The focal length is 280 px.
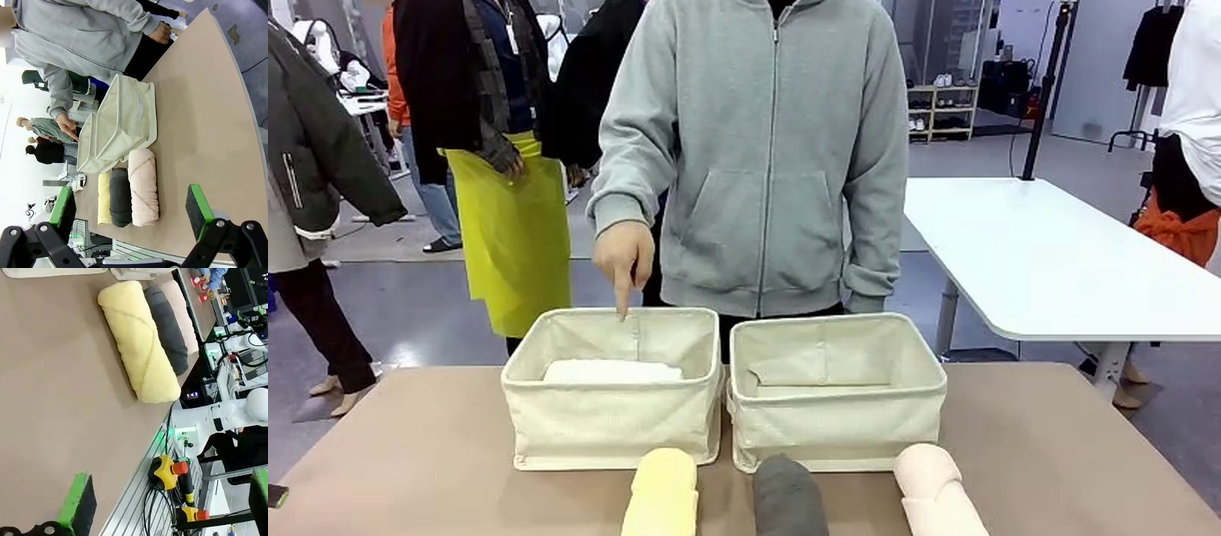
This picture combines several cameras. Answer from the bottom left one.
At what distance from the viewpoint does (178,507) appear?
36.14 inches

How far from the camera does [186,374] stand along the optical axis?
0.88 m

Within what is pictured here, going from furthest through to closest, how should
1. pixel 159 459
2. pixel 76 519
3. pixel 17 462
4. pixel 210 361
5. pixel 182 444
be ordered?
pixel 210 361
pixel 182 444
pixel 159 459
pixel 17 462
pixel 76 519

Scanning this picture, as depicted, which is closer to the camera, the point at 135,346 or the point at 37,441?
the point at 37,441

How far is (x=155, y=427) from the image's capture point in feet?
1.85

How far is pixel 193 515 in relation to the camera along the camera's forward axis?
0.89 meters

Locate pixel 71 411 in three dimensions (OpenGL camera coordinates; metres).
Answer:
(-0.079, -0.012, -0.351)

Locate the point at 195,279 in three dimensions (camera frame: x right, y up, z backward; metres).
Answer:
(0.463, 0.960, -2.031)

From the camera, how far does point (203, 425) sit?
1.00m

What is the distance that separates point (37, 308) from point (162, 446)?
70.0cm

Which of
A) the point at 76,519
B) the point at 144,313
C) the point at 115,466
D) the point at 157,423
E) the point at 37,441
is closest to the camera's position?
the point at 76,519

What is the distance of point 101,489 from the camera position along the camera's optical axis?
14.32 inches

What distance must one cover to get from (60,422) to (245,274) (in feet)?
14.49

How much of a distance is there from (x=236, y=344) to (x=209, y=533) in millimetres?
1508

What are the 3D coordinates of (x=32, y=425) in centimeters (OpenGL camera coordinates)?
(-10.8, -2.5, -28.7)

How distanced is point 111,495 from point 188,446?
2.325 ft

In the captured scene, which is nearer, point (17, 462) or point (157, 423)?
point (17, 462)

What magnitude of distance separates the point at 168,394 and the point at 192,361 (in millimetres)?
535

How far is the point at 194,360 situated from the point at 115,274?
533 mm

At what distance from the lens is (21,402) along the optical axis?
0.28 meters

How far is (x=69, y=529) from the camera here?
0.10 m

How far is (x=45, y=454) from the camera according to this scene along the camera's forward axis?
11.59 inches
